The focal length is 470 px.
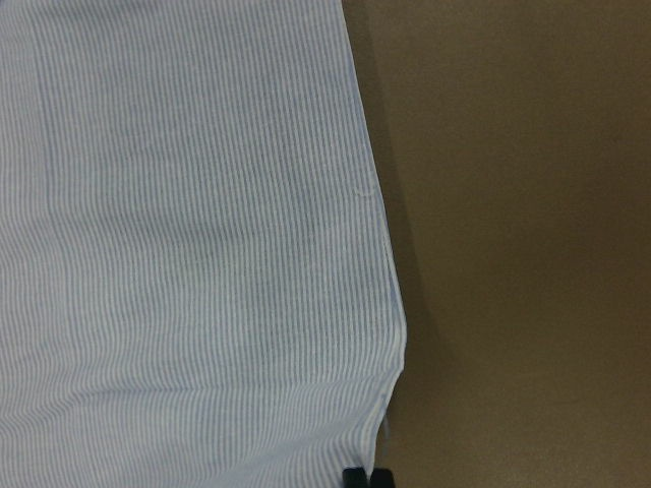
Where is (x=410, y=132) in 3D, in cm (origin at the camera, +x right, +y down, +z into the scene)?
(3.7, -4.9, 20.9)

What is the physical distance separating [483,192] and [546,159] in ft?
0.099

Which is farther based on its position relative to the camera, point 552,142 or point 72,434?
point 72,434

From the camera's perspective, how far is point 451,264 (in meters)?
0.209

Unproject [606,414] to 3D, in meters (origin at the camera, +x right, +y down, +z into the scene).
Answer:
(0.122, 0.075, 0.204)

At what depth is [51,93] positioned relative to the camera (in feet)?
0.727

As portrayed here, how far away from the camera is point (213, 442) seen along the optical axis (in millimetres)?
216

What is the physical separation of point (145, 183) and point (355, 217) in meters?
0.098

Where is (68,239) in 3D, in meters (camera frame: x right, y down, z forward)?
(-0.122, -0.001, 0.222)

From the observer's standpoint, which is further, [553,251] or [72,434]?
[72,434]

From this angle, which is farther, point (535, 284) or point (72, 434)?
point (72, 434)

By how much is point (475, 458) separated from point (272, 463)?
9.1 cm

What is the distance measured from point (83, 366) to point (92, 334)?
1.6 cm

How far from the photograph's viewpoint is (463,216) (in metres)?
0.208

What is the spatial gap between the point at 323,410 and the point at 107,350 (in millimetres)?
107

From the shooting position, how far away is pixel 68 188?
222mm

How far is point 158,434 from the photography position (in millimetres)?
219

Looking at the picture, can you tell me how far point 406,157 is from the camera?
0.687ft

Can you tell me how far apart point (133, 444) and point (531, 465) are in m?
0.182

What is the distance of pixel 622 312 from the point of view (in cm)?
20.2

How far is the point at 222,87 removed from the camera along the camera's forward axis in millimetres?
214
